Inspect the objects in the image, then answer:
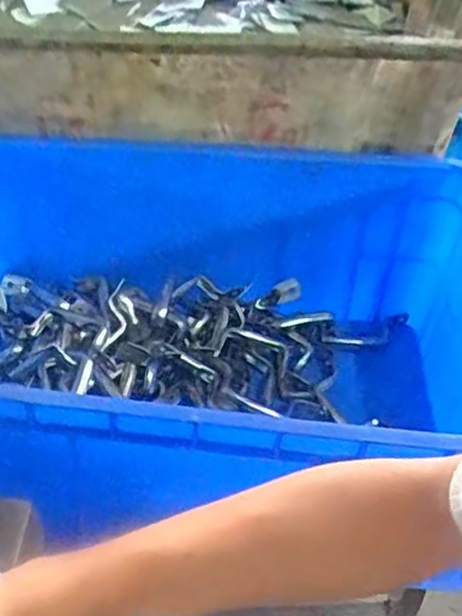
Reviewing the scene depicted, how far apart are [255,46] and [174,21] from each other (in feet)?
0.70

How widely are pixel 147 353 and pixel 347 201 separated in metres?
0.26

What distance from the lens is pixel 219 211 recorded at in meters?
0.73

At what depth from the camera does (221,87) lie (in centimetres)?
65.7

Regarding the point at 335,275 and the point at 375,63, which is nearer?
the point at 375,63

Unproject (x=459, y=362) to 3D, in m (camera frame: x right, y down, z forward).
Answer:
(0.222, 0.055, 0.667)

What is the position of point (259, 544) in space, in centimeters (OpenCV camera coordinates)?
(1.2, 9.9, 26.9)

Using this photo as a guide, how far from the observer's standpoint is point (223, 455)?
1.451ft

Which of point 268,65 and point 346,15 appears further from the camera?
point 346,15

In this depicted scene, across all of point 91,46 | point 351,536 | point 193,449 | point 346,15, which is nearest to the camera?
point 351,536

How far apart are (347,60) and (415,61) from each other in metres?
0.06

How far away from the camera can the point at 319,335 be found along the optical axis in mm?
758

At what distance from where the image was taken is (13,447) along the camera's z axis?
1.463 ft

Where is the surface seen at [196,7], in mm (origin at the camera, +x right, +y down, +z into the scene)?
(-40, -322, 788)

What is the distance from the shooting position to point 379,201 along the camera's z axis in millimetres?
703

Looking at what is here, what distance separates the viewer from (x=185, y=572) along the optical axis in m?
0.26

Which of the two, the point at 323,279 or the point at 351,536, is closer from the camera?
the point at 351,536

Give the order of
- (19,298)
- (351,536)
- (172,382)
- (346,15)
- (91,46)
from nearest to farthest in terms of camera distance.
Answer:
(351,536), (91,46), (172,382), (19,298), (346,15)

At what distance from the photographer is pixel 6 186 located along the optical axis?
0.71 metres

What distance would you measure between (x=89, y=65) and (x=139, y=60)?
46mm

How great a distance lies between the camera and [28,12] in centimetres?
76.5

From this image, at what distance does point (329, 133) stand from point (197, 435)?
379 millimetres

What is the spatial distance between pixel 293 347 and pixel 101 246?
23.9cm
